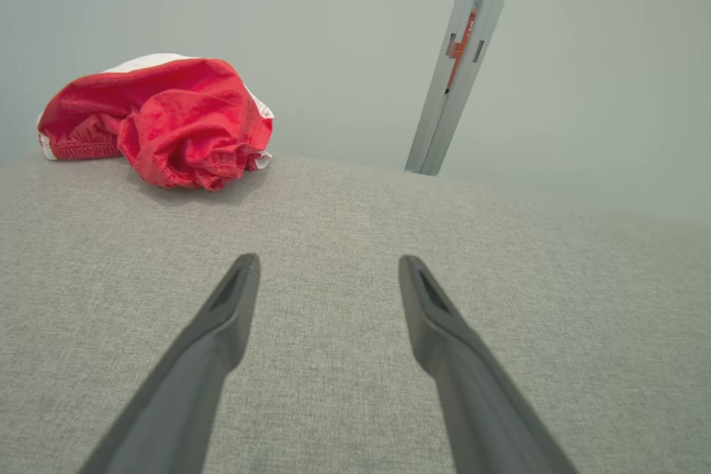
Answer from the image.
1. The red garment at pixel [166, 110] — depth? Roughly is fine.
31 centimeters
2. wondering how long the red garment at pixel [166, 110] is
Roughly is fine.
22 centimeters
